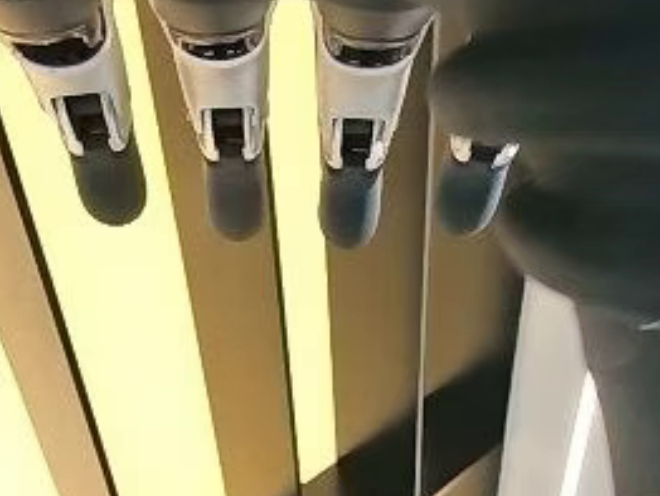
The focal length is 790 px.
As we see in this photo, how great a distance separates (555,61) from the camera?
6.5cm

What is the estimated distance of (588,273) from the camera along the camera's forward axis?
0.240 feet

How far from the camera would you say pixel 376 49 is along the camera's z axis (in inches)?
5.72

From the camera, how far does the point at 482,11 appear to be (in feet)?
0.223

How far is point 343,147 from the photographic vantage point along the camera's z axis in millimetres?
170

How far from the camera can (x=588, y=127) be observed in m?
0.067

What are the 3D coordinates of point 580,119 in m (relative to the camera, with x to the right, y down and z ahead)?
(0.020, -0.010, 0.066)

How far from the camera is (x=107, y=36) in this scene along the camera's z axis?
0.125m

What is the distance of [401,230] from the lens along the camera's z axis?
898 millimetres

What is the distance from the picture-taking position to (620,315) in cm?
7.6
